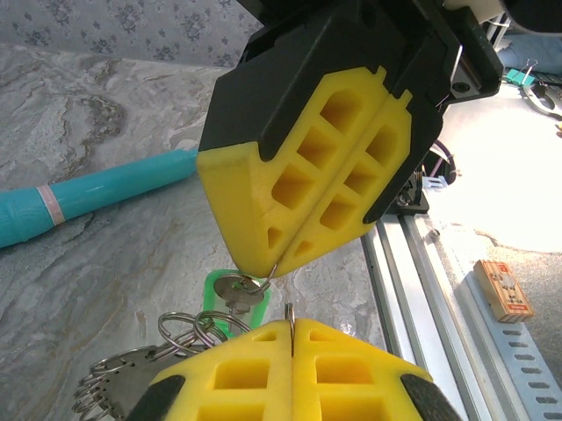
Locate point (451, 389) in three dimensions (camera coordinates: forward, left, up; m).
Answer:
(0.266, -0.130, -0.140)

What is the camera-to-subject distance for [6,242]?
0.927 ft

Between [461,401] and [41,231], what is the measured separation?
1.225ft

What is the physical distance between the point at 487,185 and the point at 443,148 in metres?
0.08

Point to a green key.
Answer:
[234,294]

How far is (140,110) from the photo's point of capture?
47.3 centimetres

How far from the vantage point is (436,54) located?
9.5cm

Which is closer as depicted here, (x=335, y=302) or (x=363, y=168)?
(x=363, y=168)

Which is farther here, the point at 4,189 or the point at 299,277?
the point at 4,189

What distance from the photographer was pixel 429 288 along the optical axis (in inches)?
13.02

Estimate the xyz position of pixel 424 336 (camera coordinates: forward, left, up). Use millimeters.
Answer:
(295, -120, -108)

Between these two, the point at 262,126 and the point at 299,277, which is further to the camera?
the point at 299,277

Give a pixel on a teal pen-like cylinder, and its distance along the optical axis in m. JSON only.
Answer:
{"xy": [88, 197], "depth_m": 0.316}

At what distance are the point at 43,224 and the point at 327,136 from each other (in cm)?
30.3

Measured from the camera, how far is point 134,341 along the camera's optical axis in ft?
0.85

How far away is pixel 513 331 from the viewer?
0.31 m

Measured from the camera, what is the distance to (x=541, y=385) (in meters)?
0.28

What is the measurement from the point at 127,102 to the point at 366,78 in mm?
479

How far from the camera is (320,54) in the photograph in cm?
7.9
